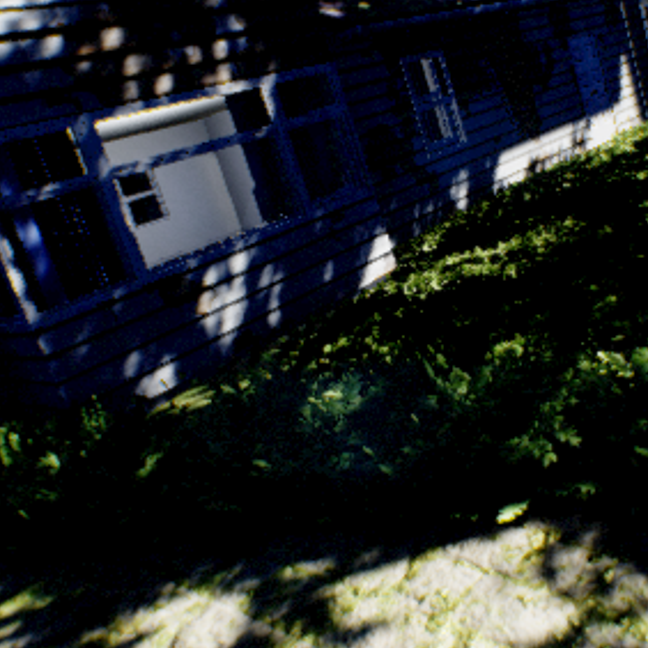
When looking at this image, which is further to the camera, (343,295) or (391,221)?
(391,221)

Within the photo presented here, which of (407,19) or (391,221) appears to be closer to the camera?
(407,19)

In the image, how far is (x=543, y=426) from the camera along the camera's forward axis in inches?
156

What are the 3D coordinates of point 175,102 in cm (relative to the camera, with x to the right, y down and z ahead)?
(-140, -217, 716)

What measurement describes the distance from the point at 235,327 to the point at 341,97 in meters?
3.02

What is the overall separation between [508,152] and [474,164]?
1.01 m

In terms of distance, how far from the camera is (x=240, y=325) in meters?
7.59

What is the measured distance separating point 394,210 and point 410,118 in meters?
1.49

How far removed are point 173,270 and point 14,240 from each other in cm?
134

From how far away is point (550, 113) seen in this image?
13155 mm

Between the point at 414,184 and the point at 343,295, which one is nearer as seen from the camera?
the point at 343,295

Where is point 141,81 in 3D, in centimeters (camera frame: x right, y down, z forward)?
(-167, -229, 695)

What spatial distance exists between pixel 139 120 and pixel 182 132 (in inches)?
172

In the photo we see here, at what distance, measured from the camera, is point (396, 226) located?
34.7 feet

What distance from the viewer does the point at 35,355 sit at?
21.7ft

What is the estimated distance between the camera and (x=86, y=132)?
663cm

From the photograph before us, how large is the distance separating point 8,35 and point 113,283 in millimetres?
2308

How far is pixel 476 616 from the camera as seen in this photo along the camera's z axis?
3475mm

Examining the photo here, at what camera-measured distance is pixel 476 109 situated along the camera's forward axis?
464 inches

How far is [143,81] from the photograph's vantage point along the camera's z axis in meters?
6.96

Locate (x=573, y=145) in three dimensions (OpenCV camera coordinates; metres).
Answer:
(4.88, -3.50, 13.63)
